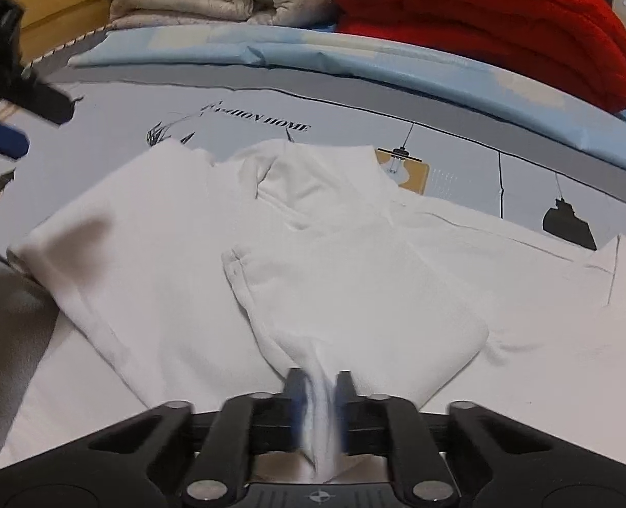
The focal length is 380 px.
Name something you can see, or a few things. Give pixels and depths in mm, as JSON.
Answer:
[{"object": "collar", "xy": [325, 172], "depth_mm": 287}, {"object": "red blanket", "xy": [479, 12], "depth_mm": 497}, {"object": "white shirt", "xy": [161, 279], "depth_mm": 214}]

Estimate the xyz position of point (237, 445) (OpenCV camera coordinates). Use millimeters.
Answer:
(-15, 38, 69)

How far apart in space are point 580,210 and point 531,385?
0.222m

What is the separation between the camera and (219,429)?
7.6cm

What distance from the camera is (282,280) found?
8.28 inches

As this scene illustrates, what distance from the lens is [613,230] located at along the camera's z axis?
0.291 metres

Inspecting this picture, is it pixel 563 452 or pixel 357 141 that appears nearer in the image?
pixel 563 452

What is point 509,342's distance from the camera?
0.199 metres

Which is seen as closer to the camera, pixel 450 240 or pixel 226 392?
pixel 226 392

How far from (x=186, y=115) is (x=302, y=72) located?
0.185 metres

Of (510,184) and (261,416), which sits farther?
(510,184)

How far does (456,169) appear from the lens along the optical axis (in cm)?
33.0

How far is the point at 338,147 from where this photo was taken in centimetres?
31.9

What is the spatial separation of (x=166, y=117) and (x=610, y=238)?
1.549ft

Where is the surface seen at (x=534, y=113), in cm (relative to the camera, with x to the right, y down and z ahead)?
(29.0, -19.3, 42.2)

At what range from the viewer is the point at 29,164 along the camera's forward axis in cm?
33.4

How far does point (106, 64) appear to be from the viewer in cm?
56.1

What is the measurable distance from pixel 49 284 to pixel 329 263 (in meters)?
0.171
